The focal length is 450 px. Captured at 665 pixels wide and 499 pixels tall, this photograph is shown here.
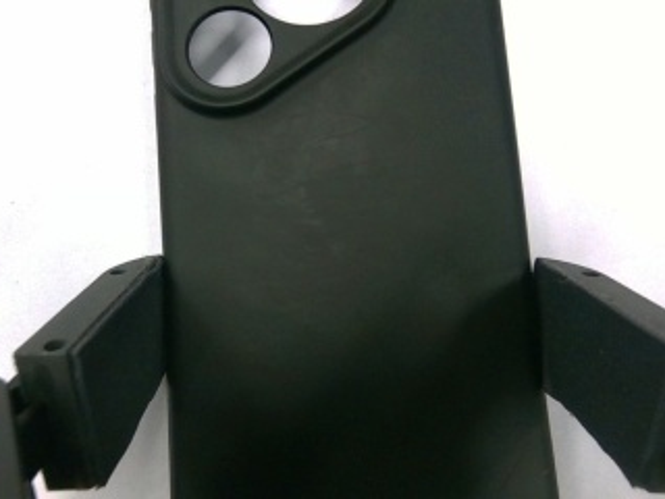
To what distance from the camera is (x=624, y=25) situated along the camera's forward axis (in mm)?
113

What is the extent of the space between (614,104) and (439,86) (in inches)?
1.94

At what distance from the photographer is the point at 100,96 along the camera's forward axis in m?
0.105

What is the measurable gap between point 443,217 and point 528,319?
25 millimetres

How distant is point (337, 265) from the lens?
0.087 meters

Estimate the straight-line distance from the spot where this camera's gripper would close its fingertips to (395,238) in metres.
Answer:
0.029

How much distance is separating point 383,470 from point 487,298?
0.038m

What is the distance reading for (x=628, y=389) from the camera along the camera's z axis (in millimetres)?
67

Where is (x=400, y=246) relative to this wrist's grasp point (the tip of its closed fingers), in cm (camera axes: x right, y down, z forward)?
(0.9, -0.8, -2.6)

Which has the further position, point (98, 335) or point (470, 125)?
point (470, 125)

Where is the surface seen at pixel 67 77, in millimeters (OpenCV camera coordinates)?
(-64, -41, 105)

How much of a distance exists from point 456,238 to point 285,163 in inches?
1.42

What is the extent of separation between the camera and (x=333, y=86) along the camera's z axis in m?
0.090

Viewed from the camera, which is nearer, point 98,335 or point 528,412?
point 98,335

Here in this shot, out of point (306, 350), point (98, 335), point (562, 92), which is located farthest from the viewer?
point (562, 92)

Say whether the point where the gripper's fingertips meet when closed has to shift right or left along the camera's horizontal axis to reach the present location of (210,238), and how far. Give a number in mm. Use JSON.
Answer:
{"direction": "left", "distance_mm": 27}

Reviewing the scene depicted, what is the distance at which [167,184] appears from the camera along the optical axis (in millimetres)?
89

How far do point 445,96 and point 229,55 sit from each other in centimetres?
4.5

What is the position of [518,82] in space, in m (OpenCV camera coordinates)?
(0.044, -0.040, 0.110)

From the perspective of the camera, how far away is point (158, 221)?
3.94 inches

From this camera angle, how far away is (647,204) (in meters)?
0.108

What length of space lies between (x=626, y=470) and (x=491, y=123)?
0.063 meters

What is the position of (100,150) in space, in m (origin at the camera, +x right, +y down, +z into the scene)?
(-0.055, -0.023, 0.103)

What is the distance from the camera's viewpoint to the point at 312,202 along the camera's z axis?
0.288 feet

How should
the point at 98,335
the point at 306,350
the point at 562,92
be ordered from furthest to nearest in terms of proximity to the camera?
the point at 562,92
the point at 306,350
the point at 98,335

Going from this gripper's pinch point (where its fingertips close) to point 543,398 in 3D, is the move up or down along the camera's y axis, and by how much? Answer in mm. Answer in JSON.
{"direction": "down", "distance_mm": 21}
